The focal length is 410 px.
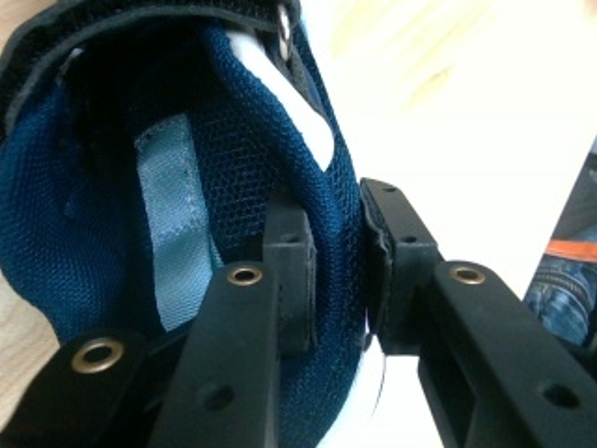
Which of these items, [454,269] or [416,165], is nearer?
[454,269]

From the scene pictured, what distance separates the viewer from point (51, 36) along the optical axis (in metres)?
0.093

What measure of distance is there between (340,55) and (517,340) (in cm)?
19.7

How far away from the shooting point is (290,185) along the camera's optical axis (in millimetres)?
100

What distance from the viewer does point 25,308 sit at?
0.147 metres

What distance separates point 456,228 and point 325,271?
0.158 meters

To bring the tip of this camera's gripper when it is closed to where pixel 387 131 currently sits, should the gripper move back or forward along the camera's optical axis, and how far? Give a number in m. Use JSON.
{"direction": "forward", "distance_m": 0.117}

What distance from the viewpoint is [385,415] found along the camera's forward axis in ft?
0.624

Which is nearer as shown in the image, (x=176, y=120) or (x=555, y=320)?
(x=176, y=120)

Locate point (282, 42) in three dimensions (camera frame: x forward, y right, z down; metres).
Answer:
(0.099, -0.004, -0.044)

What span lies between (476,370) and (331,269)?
42mm

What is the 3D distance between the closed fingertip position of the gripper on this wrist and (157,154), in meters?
0.059

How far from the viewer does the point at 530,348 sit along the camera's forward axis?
5.9 centimetres

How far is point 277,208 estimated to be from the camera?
0.320 ft

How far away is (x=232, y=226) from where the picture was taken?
0.118 m

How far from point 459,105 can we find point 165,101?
7.48 inches

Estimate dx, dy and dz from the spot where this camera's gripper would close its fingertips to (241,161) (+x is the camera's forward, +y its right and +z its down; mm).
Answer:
(9, -23, -13)

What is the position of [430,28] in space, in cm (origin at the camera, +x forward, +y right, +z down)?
(25.3, 8.3, -12.3)

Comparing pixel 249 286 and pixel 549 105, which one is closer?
pixel 249 286

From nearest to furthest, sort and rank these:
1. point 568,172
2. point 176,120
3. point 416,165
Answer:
point 176,120 < point 416,165 < point 568,172

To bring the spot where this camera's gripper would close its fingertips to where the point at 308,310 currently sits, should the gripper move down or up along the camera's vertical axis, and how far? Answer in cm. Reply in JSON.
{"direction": "down", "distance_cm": 2.3}

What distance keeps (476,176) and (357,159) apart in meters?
0.083

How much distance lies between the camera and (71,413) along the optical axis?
5.2cm

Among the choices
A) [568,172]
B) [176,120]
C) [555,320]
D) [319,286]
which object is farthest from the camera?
[555,320]

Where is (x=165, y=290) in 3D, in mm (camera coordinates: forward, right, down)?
(123, -40, 20)

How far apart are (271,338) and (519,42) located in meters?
0.313

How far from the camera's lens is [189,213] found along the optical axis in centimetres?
12.2
